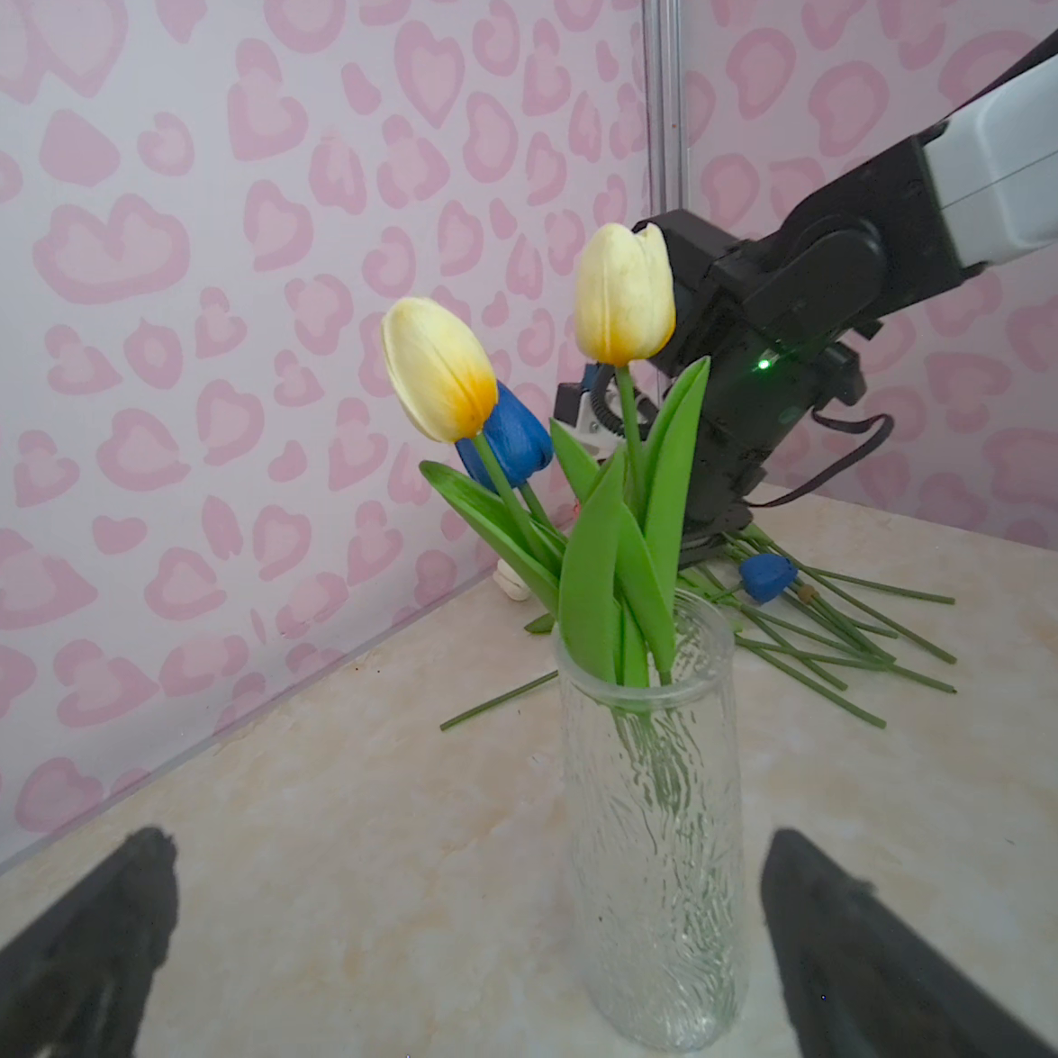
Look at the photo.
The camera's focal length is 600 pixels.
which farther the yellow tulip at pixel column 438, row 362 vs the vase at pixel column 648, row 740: vase
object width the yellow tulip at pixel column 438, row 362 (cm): 3
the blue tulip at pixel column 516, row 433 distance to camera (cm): 22
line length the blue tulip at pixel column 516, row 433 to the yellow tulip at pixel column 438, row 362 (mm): 46
